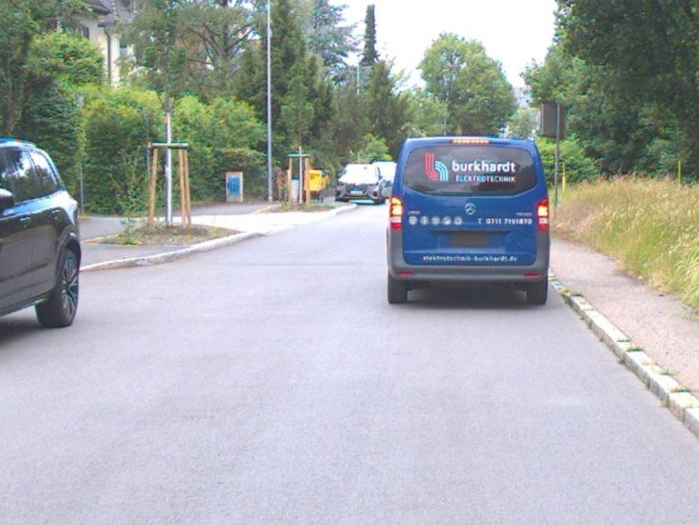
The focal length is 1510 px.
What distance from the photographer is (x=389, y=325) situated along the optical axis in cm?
1498

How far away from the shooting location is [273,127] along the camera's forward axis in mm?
63574

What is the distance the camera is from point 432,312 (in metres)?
16.5

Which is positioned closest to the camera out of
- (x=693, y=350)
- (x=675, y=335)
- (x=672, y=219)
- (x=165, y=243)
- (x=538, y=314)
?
(x=693, y=350)

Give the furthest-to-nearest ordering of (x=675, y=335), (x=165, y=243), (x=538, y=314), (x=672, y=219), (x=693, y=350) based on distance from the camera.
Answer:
(x=165, y=243), (x=672, y=219), (x=538, y=314), (x=675, y=335), (x=693, y=350)

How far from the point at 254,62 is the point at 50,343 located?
166 feet

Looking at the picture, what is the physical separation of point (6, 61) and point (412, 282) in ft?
69.1

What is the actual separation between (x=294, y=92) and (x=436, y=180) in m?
37.5

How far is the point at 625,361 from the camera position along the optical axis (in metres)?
12.1

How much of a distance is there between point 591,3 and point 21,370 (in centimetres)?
2711

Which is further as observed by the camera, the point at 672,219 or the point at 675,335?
the point at 672,219

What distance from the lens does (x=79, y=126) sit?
1509 inches

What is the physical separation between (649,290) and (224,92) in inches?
1854

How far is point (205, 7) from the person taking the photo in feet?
221

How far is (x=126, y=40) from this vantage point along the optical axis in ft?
232

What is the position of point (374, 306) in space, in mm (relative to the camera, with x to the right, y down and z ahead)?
(285, 473, 17061)

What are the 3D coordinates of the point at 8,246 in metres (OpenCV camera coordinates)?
(-2.87, -0.14, 13.05)

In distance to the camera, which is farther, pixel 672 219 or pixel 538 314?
pixel 672 219

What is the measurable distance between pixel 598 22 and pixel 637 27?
1.07 metres

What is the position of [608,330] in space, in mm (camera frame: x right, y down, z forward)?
(2415, 602, 13959)

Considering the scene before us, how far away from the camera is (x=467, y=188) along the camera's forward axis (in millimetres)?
16246

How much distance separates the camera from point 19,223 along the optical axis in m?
13.1

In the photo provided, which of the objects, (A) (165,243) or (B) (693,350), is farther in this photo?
(A) (165,243)
